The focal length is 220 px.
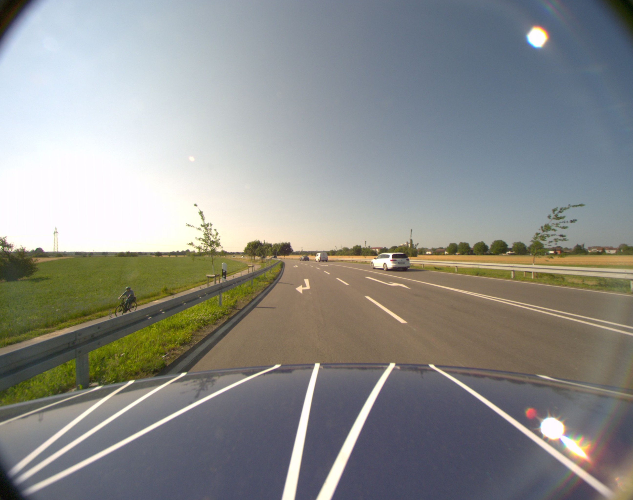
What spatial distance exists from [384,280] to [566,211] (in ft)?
38.1

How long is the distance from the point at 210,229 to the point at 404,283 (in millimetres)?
11694

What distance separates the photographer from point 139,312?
14.8m

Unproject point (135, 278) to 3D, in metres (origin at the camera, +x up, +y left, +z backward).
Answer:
(-4.03, 28.22, -34.44)

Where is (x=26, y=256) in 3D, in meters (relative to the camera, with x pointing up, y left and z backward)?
(-0.57, 44.45, -33.95)

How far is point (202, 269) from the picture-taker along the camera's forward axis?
51.2 m

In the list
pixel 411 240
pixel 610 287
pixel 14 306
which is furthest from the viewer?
pixel 411 240

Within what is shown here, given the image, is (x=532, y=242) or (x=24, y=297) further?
(x=24, y=297)

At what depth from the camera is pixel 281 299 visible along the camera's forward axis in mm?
8223

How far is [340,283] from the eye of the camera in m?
11.9

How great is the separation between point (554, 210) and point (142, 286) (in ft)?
120

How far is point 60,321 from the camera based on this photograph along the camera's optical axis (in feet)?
39.8

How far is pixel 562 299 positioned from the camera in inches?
277

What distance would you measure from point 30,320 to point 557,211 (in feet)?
99.1

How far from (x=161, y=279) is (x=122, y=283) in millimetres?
4991

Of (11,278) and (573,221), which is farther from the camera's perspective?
(11,278)

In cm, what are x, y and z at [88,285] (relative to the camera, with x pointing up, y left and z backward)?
(-386, 2693, -2610)

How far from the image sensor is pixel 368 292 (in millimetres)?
9333

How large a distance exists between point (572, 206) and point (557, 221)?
3.22 feet

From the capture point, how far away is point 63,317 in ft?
40.2

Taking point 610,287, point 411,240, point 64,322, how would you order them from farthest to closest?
point 411,240, point 64,322, point 610,287

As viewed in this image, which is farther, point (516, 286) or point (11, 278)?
point (11, 278)

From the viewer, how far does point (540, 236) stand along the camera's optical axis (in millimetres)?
14086
